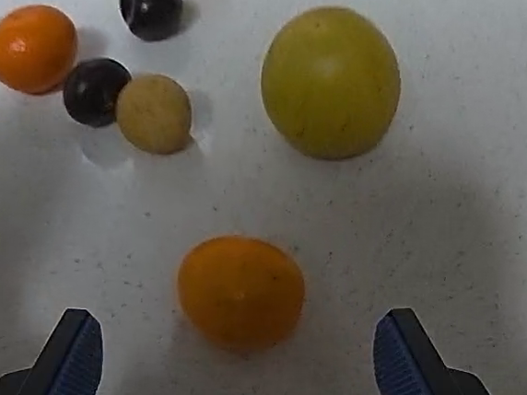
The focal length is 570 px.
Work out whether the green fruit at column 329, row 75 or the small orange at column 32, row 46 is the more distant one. small orange
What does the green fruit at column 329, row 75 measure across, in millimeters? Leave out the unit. 45
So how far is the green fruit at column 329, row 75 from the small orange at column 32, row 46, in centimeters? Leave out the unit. 12.4
